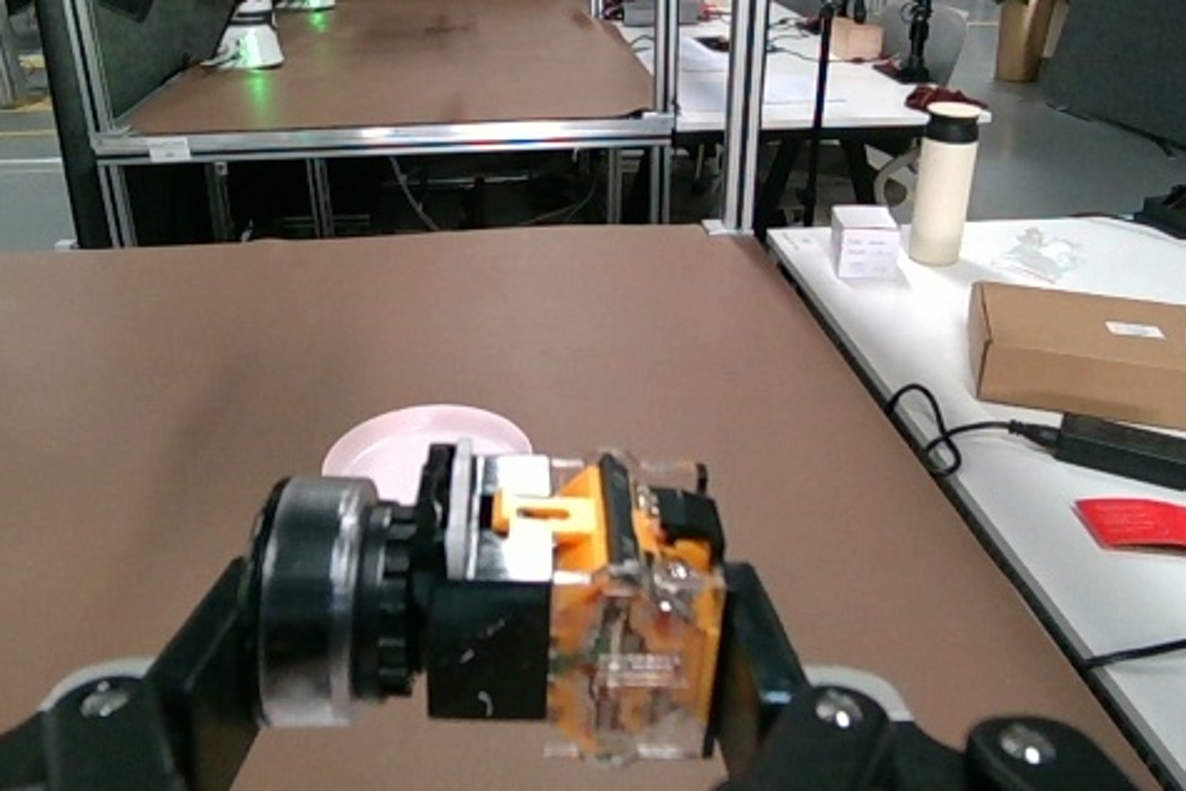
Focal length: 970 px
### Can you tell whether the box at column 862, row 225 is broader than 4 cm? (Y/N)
Y

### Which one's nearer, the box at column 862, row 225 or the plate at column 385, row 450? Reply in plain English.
Closer: the plate

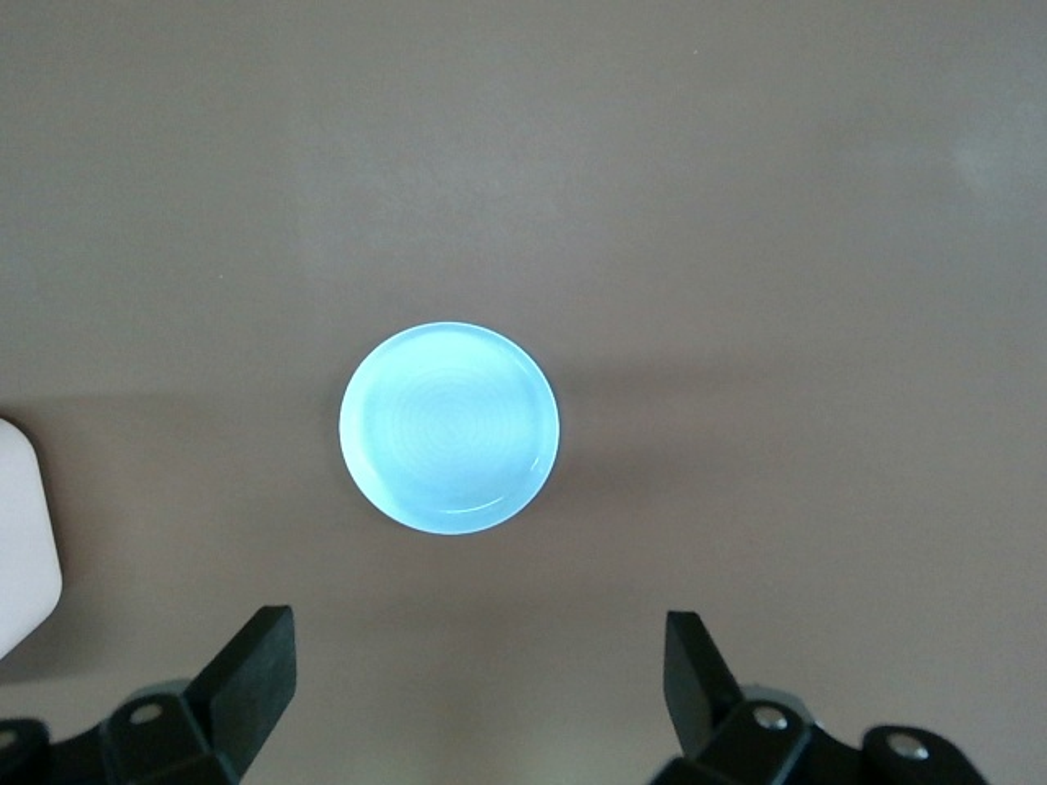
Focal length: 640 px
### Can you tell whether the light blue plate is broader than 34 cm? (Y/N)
N

